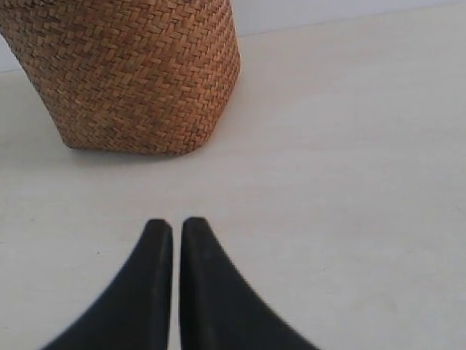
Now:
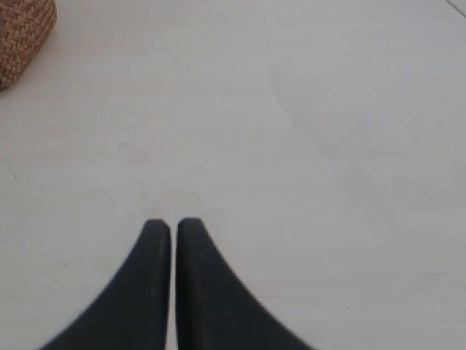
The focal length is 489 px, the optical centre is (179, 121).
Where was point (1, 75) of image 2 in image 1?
[194, 135]
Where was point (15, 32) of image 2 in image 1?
[206, 92]
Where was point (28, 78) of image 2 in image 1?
[218, 133]
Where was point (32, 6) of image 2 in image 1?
[220, 63]
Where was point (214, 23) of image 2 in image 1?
[420, 51]
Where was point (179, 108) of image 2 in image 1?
[392, 162]
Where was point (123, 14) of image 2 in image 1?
[309, 52]
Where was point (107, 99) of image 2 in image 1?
[303, 154]
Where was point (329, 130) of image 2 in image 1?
out of view
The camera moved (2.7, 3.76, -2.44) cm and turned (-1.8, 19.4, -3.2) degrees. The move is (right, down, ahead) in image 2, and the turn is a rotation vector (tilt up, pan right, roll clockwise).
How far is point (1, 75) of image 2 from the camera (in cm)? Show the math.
Match in image 1: (194, 135)
Lens distortion: small
With the camera's turn undone = (194, 135) rotated by (1.8, -19.4, 3.2) degrees = (23, 116)
Parallax in y = 116 - 75 = 41 px
Pixels from centre = 116 - 121 = -5 px
Depth = (focal length * move down - pixels from centre * move ahead) / parallax = (489 * 3.76 - (-5) * (-2.44)) / 41 = (1838.64 - 12.2) / 41 = 1826.44 / 41 = 44.5 cm
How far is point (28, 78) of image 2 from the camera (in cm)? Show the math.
Match in image 1: (218, 133)
Lens distortion: small
With the camera's turn undone = (218, 133) rotated by (1.8, -19.4, 3.2) degrees = (49, 115)
Parallax in y = 115 - 78 = 37 px
Pixels from centre = 115 - 121 = -6 px
Depth = (focal length * move down - pixels from centre * move ahead) / parallax = (489 * 3.76 - (-6) * (-2.44)) / 37 = (1838.64 - 14.64) / 37 = 1824 / 37 = 49.3 cm
